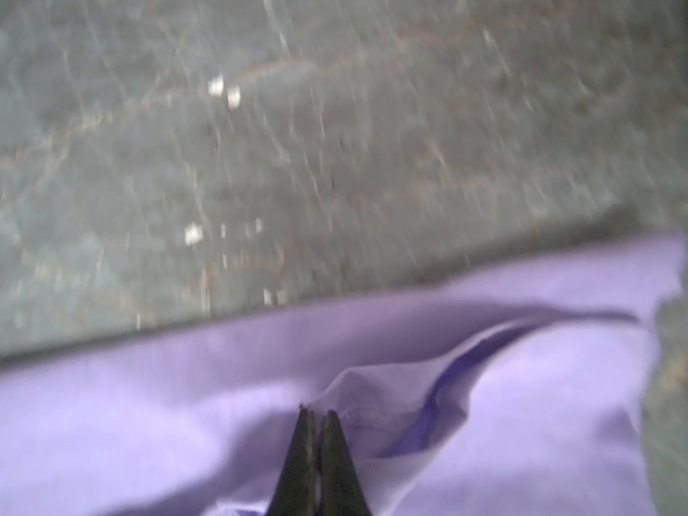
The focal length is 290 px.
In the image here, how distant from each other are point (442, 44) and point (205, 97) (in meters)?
0.097

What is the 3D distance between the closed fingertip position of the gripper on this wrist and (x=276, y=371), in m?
0.030

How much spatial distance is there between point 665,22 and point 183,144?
0.207 m

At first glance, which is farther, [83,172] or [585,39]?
[585,39]

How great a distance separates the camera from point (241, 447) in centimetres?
11.5

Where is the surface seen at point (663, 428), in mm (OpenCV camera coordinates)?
(148, 74, 148)

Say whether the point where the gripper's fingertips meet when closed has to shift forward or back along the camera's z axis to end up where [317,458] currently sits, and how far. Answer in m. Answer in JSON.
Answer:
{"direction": "back", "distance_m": 0.021}

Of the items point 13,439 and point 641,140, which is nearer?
point 13,439

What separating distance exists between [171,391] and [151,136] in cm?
9.4

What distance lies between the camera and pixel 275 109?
112 mm

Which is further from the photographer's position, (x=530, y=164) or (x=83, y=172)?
(x=530, y=164)

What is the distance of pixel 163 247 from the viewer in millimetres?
109

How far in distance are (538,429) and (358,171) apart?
4.97 inches

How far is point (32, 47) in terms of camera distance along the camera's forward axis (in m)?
0.096

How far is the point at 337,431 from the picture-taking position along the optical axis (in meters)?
0.081

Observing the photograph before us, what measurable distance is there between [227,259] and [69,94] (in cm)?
8.1

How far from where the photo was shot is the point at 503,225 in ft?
0.430

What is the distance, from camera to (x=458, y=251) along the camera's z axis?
5.06 inches

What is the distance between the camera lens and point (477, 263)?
0.130 metres

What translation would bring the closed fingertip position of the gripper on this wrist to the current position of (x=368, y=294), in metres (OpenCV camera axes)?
(0.019, -0.036, 0.030)

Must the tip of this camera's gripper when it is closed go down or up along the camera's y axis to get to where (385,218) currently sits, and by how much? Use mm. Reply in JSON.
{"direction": "up", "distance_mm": 66}

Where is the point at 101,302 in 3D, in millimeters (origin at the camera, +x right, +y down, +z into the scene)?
(-96, 16, 106)

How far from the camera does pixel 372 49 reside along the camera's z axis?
4.59 inches

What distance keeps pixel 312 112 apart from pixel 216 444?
13.1 cm

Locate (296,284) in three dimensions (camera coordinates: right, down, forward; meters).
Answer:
(-0.020, 0.010, 0.118)
